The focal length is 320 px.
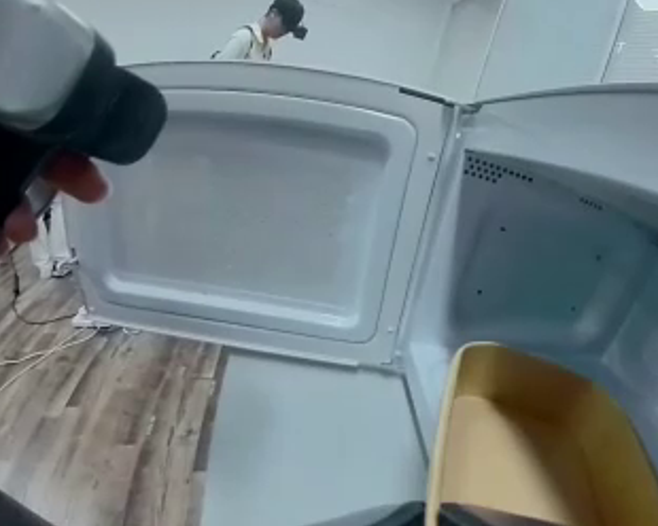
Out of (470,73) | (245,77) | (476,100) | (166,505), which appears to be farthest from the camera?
(470,73)

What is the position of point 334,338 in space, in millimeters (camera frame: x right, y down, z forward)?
(3, 69, 298)

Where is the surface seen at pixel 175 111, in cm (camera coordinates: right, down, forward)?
(-12.3, -12.0, 25.8)

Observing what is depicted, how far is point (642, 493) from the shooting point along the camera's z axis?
3.05 inches

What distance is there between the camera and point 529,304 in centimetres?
28.4

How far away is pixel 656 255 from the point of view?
0.23m

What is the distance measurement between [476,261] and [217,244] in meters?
0.23

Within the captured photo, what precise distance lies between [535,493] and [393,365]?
0.20 meters

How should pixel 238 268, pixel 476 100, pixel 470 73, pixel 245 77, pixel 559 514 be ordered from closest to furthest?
1. pixel 559 514
2. pixel 476 100
3. pixel 245 77
4. pixel 238 268
5. pixel 470 73

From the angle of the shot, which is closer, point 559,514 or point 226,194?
point 559,514

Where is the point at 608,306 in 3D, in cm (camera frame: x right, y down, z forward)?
(30.7, 3.4, 26.7)

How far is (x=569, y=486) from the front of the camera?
10.8cm

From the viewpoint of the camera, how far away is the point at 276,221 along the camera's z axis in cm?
28.2

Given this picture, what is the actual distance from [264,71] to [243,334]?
22.0 centimetres

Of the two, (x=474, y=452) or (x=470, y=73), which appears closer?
(x=474, y=452)

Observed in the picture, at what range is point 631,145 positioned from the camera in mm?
71

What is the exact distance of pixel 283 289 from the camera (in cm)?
30.3

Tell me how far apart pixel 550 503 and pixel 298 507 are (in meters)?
0.16

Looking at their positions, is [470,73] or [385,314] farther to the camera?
[470,73]

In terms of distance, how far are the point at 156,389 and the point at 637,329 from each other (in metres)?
1.51

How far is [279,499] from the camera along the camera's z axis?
0.19 metres

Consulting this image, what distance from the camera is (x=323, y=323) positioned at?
297mm

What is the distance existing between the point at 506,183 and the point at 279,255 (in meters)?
0.20
